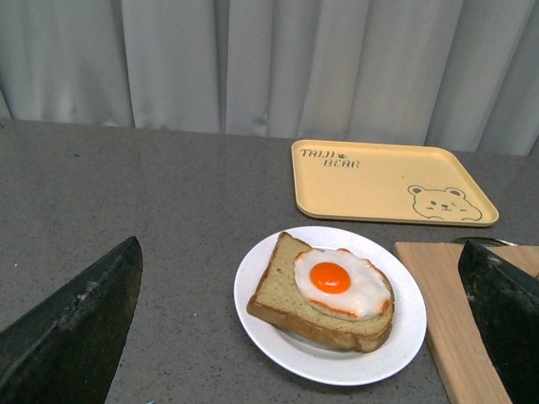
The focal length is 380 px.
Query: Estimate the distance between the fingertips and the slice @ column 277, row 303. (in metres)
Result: Around 0.271 metres.
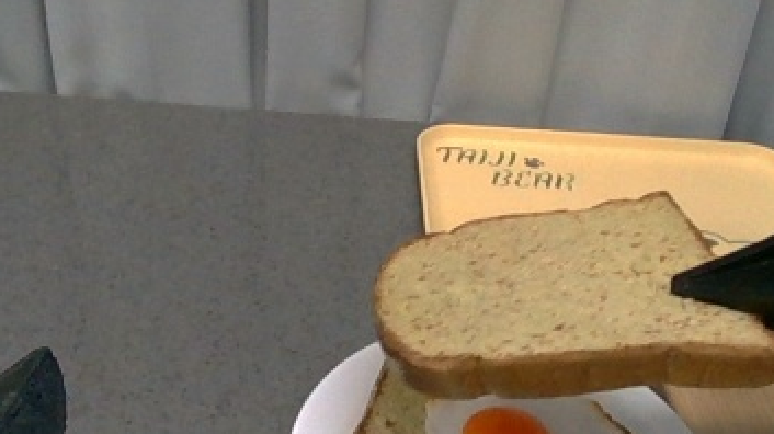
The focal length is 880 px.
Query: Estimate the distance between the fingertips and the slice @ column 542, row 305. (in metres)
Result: Around 0.239 metres.
